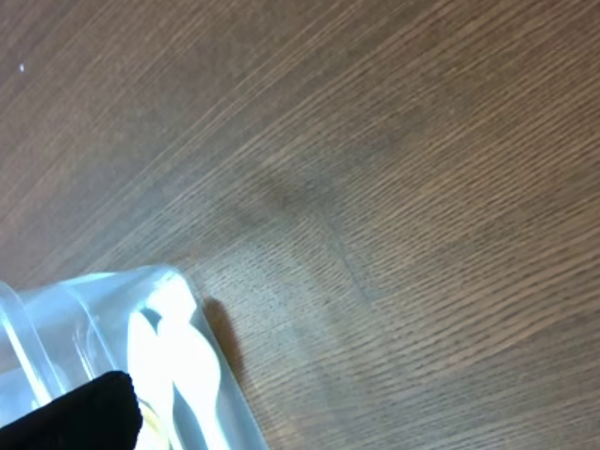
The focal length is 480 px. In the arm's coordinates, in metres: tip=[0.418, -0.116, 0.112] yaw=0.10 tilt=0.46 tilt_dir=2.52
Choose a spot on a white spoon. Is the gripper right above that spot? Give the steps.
White spoon: pixel (185, 344)
Spot straight below the gripper: (472, 268)
Offset right in the image ≈ -0.153 m
Offset up in the image ≈ -0.055 m
Image right, in the arm's axes = (cos(yaw), sin(yaw)) = (cos(0.10), sin(0.10)) = (0.995, 0.100)
Image up, in the arm's axes = (-sin(yaw), cos(yaw)) = (-0.100, 0.995)
Move = offset right * image right + offset up * image up = -0.153 * (0.995, 0.100) + (-0.055) * (-0.100, 0.995) = (-0.147, -0.070) m
Goal = tip + move = (0.418, -0.116) + (-0.147, -0.070) = (0.271, -0.186) m
Distance to move = sqrt((-0.147)^2 + (-0.070)^2) = 0.163 m
Lined up (within 0.02 m)? 0.163 >= 0.02, so no
